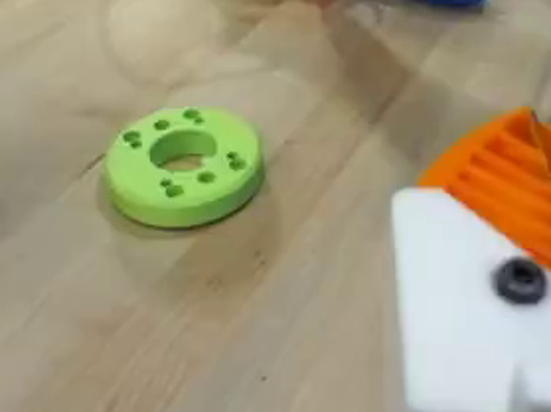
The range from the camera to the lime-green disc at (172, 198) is 0.387 metres.
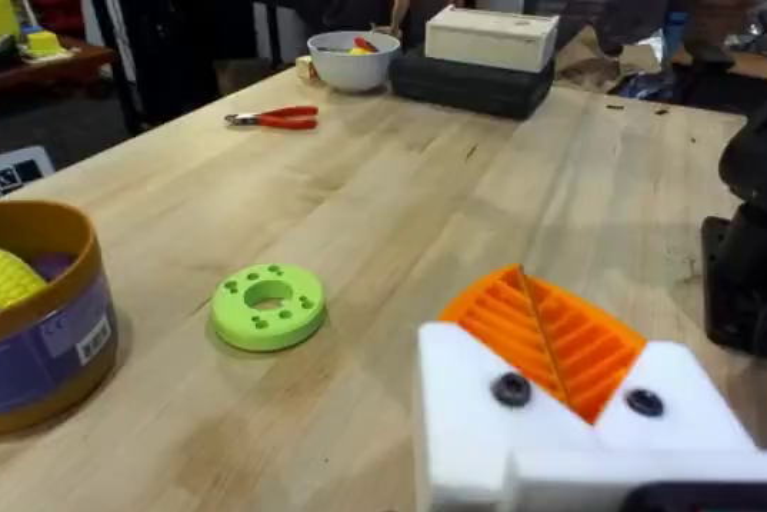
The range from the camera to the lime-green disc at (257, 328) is 0.386 metres.
